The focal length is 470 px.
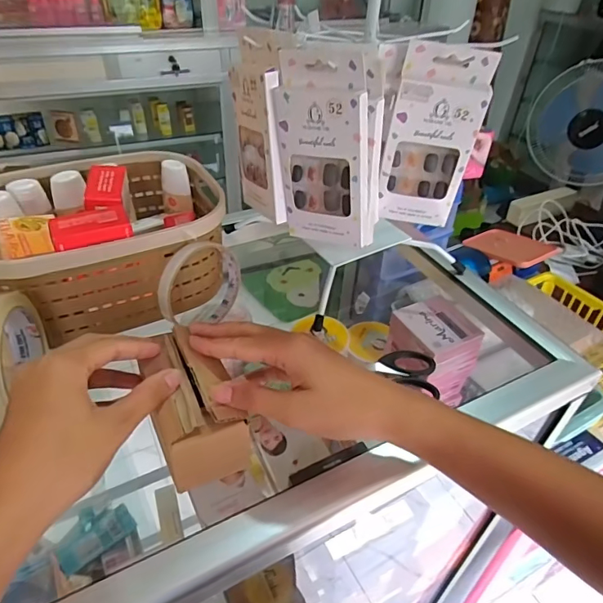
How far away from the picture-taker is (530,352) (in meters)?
0.450

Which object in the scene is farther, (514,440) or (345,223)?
(345,223)

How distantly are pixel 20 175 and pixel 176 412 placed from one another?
0.948 feet

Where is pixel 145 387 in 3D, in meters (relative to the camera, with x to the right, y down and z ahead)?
(-0.096, 0.054, 0.291)

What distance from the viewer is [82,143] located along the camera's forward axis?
1.603 metres

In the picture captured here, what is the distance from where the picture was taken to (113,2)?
1543 millimetres

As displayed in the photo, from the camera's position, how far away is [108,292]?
15.38 inches

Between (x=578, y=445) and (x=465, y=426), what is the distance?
45.4 centimetres

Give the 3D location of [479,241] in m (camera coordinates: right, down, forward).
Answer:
(0.364, -0.122, 0.956)

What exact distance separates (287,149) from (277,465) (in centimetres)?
35.5

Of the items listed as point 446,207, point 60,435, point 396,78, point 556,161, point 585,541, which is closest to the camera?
point 60,435

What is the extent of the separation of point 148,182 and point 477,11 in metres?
2.251

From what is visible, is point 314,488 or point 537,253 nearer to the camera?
point 314,488

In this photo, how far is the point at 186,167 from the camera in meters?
0.480

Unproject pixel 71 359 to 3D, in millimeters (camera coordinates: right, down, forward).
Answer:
(-131, 33, 268)

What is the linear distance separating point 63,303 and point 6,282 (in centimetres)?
4.3

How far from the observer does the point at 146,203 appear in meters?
0.511

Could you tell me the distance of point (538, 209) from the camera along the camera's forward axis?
1.031 m

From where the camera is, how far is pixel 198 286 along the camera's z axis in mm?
438

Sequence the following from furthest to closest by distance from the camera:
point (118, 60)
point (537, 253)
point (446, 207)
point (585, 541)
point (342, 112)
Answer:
point (118, 60)
point (537, 253)
point (446, 207)
point (342, 112)
point (585, 541)

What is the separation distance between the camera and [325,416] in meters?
0.282

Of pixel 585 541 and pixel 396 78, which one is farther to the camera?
pixel 396 78

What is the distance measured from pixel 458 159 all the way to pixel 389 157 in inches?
2.21
